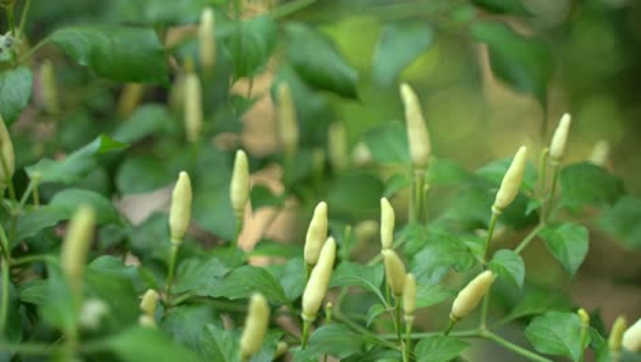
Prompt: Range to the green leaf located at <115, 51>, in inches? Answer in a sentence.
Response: Measured from the camera, the green leaf located at <115, 51> is 20.7 in away.

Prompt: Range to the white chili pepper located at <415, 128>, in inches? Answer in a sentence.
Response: Measured from the camera, the white chili pepper located at <415, 128> is 20.6 in away.

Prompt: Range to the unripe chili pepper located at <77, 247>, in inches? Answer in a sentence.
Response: Measured from the camera, the unripe chili pepper located at <77, 247> is 14.5 in away.

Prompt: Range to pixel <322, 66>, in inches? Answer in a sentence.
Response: Measured from the camera, pixel <322, 66> is 23.7 in away.

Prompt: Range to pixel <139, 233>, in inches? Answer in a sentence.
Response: Measured from the camera, pixel <139, 233> is 22.0 in away.

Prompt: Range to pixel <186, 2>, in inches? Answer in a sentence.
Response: Measured from the camera, pixel <186, 2> is 23.4 in away.

